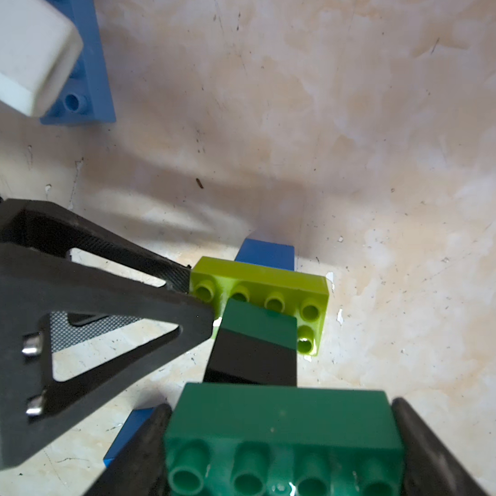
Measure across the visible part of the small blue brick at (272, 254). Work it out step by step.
True span ≈ 3.2 cm
Opposite edges: (239, 249), (293, 258)
Span in the image = sqrt((293 - 239)^2 + (258 - 249)^2) = 55 px
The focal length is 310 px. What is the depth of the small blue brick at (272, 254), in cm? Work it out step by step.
Depth = focal length * true span / span in the image = 310 * 3.2 / 55 = 18.0 cm
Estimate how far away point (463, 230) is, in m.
0.184
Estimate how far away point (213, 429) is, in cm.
8.1
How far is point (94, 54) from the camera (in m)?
0.160
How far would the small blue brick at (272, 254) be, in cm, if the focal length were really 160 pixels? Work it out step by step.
Depth = focal length * true span / span in the image = 160 * 3.2 / 55 = 9.3 cm
